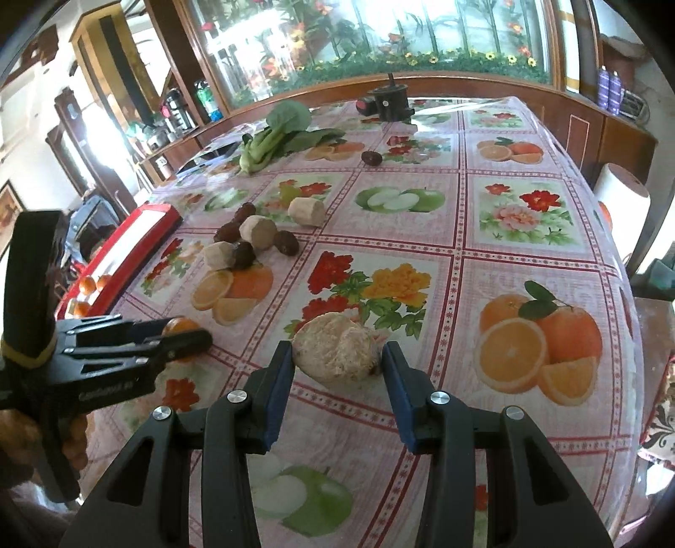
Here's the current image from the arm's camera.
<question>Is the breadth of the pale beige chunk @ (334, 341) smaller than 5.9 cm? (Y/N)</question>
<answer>Y.</answer>
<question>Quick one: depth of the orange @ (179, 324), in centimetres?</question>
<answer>Estimated at 16.7 cm.</answer>
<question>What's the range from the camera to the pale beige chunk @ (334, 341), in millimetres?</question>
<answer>Approximately 104 mm.</answer>
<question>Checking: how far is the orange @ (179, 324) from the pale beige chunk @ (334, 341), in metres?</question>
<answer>approx 0.131 m</answer>
